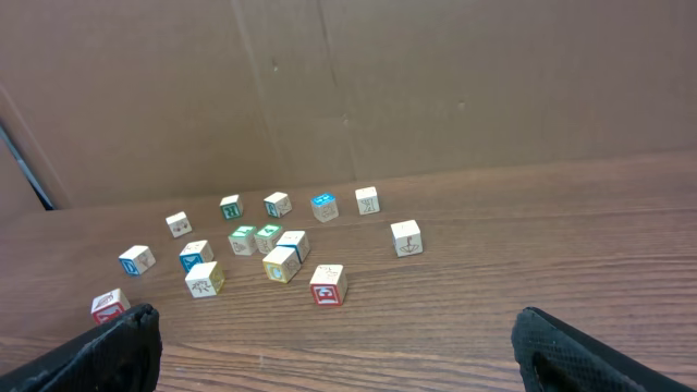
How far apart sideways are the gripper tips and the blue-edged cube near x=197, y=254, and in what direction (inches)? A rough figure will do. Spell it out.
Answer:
Eight inches left
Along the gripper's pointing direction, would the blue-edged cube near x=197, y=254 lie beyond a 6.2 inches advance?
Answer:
Yes
